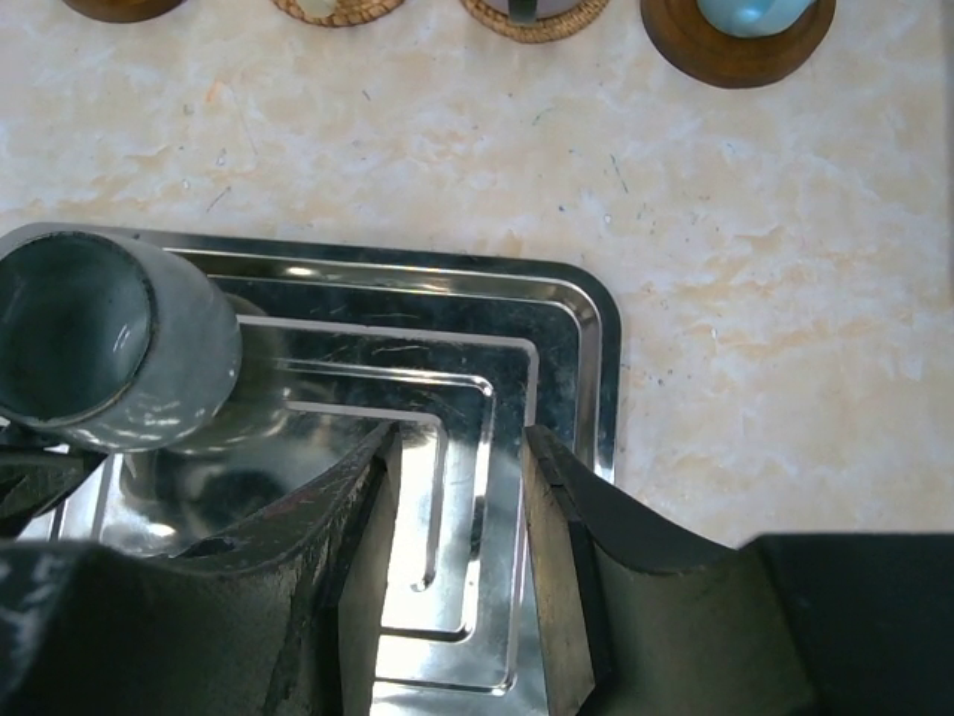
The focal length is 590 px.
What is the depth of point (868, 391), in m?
0.300
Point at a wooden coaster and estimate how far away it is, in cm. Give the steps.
Location: (710, 55)
Edges: (655, 44), (819, 44)
Apparent size = 819 - 655 = 164 px
Physical size ≈ 9.2 cm
Depth = focal length * physical size / apparent size = 590 * 9.2 / 164 = 33.1 cm
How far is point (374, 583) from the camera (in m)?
0.110
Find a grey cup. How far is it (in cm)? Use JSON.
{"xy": [121, 339], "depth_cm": 29.1}
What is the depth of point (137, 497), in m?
0.299
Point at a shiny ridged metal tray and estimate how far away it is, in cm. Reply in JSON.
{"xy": [468, 349], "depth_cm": 30.9}
